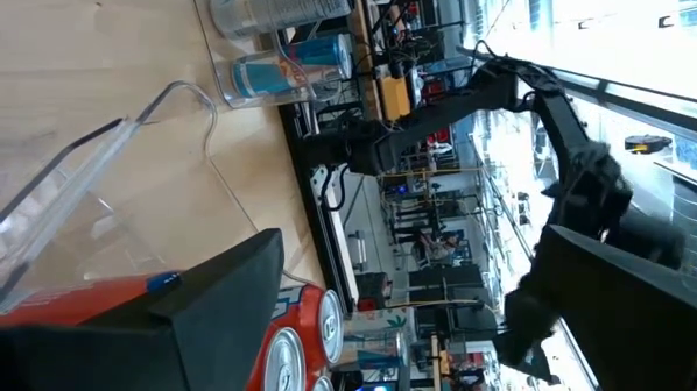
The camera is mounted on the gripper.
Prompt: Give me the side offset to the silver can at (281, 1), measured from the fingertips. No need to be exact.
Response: Left by 99 millimetres

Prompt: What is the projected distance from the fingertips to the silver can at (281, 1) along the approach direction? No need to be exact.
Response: 308 millimetres

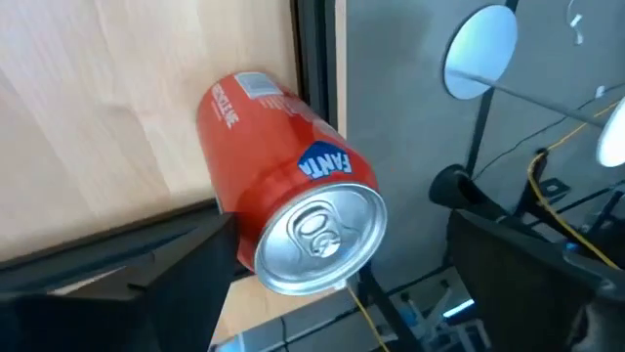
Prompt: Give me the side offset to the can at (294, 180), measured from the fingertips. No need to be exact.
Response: Left by 17 millimetres

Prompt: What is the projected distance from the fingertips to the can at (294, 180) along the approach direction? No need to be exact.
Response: 9 millimetres

